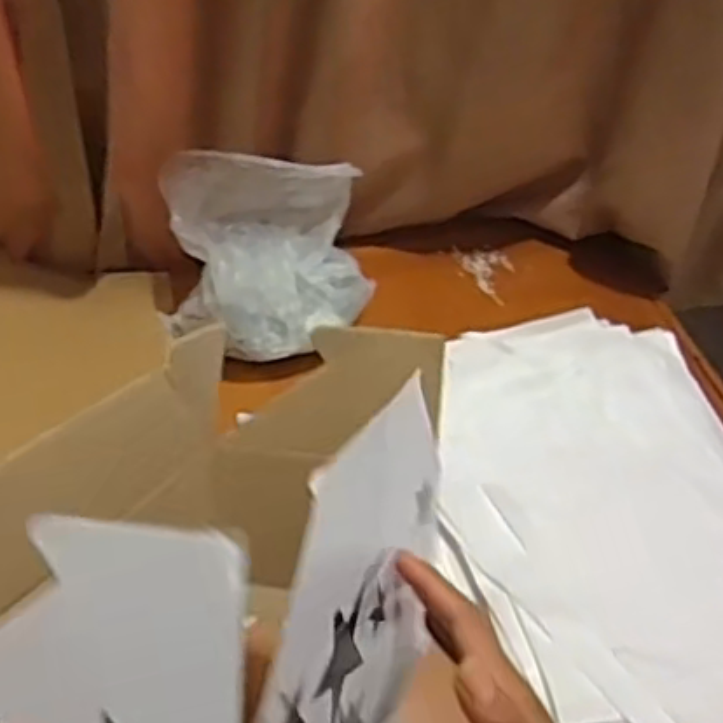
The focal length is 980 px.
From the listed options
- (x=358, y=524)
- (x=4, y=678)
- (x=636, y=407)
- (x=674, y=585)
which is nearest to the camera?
(x=4, y=678)

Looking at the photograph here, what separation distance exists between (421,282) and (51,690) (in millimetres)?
761

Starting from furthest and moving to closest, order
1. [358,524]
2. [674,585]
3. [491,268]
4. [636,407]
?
[491,268] → [636,407] → [674,585] → [358,524]

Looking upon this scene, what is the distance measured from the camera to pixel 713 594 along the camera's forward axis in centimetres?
87.4

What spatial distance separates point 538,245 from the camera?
44.87 inches

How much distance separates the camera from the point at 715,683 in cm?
81.7

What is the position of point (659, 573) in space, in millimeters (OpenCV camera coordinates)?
(248, 175, 881)

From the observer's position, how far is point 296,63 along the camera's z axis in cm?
88.6

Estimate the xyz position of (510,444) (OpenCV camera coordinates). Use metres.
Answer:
(0.137, 0.074, 0.944)

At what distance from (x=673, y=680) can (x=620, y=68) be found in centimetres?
54.7

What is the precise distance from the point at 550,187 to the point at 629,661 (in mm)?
512

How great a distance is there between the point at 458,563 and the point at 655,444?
23.4cm

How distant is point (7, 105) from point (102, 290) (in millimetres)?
241

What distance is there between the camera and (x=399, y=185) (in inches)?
40.38

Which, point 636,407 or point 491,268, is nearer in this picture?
point 636,407

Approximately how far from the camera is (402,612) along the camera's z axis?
1.810ft

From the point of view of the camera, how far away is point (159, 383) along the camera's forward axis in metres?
0.547

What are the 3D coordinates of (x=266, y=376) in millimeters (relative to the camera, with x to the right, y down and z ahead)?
(-97, 13, 986)

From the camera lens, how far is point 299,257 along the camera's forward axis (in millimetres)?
979

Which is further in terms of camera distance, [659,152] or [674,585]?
[659,152]

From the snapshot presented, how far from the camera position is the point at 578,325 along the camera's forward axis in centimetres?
104.9

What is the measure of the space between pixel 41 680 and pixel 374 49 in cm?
67.8

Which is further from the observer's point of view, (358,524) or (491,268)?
(491,268)
